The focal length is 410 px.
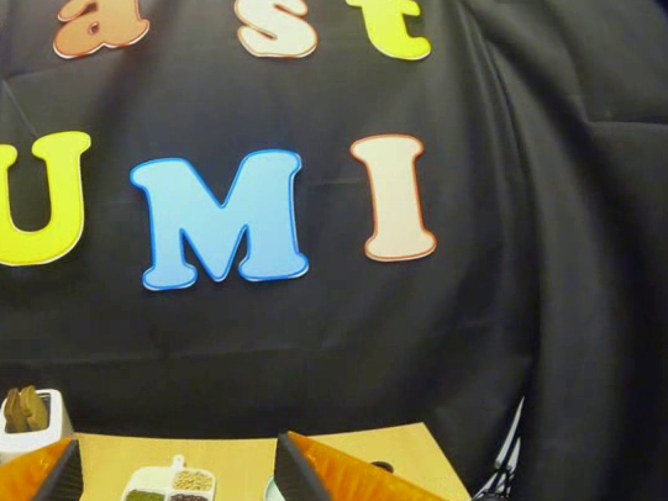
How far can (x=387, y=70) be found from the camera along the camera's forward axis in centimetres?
87.2

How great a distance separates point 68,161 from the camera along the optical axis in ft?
2.154

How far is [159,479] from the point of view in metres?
0.550

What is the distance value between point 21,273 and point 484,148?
112.8 cm

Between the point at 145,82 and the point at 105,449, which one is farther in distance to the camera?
the point at 145,82

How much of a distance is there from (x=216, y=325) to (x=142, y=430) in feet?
1.142

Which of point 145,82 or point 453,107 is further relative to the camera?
point 453,107

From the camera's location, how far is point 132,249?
722 mm

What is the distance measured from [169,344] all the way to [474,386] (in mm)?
773

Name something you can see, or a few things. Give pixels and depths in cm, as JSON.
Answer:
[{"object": "white chopstick holder", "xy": [30, 434], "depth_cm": 41.5}]

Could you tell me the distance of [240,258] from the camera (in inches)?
31.54

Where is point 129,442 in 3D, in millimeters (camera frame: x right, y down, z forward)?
(-393, 462, 656)

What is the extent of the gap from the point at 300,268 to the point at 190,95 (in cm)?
47.3

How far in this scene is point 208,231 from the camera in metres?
0.772

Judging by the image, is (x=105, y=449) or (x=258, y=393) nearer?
(x=105, y=449)

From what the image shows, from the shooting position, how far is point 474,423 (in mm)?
946

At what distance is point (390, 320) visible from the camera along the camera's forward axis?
2.930 feet

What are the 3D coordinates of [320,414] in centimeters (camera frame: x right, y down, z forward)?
(-0.6, 43.0, 87.4)
